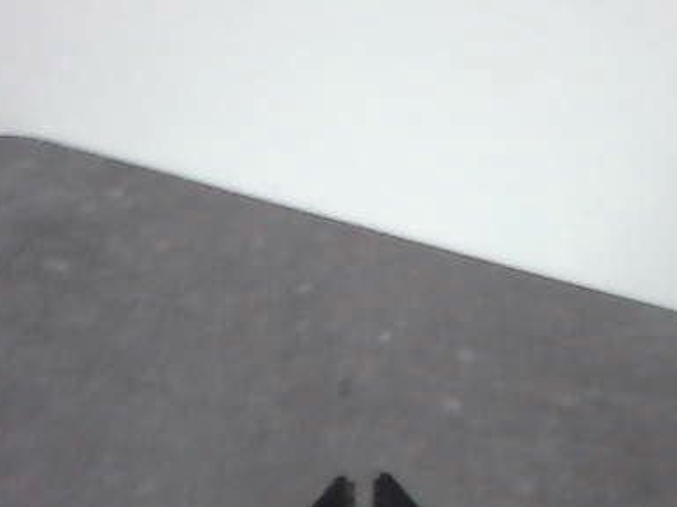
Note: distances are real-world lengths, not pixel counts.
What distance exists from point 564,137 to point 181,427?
45.3 centimetres

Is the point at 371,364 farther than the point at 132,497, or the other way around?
the point at 371,364

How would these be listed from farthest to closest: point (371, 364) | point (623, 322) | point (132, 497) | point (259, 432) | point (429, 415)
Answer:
point (623, 322) → point (371, 364) → point (429, 415) → point (259, 432) → point (132, 497)

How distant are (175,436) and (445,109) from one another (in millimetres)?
407

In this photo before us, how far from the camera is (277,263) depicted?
0.655 m

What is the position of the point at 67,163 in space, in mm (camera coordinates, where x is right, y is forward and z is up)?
(-239, 720, 79)

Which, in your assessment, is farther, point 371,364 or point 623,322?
point 623,322

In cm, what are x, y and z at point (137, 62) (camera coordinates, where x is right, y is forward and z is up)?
(-17.3, 70.6, 16.4)

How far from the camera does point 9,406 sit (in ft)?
1.388

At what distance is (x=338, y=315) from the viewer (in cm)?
60.4

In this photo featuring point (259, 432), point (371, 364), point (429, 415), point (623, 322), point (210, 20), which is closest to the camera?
point (259, 432)

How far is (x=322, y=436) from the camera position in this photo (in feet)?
1.538

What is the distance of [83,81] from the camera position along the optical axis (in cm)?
71.3

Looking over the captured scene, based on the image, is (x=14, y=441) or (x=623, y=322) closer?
(x=14, y=441)

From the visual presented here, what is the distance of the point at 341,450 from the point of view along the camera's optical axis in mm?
461

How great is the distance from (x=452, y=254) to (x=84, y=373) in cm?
40.8

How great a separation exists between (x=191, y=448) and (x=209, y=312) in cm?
14.6

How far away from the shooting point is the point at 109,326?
51.2 centimetres

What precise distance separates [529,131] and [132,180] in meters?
0.359

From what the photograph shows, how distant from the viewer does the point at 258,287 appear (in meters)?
0.610

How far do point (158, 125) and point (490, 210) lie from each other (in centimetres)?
31.6

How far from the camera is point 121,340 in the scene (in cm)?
50.2

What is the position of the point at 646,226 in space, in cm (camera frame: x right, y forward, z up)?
(29.5, 75.8, 2.6)
